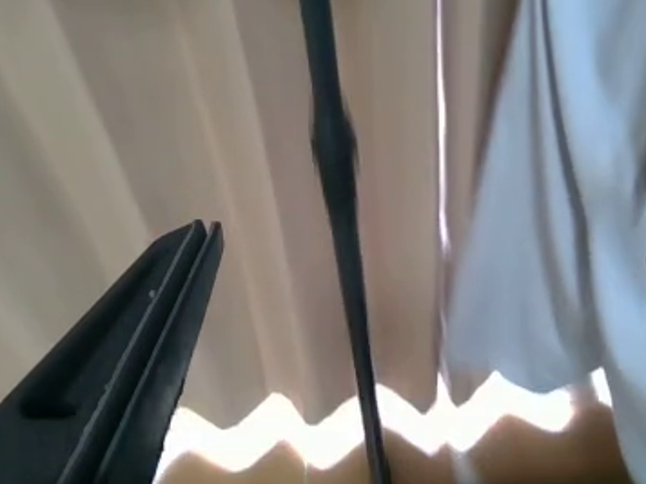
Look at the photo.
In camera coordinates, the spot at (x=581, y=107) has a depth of 496 mm.
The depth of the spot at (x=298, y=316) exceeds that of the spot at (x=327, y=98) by 447 mm.
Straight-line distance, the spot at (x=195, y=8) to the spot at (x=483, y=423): 831 mm.
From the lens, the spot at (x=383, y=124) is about 657 mm away.
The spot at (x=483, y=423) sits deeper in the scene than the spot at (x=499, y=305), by 347 mm.
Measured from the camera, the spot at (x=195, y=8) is 571 mm away.
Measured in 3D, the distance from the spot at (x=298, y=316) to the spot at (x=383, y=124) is 330 mm.
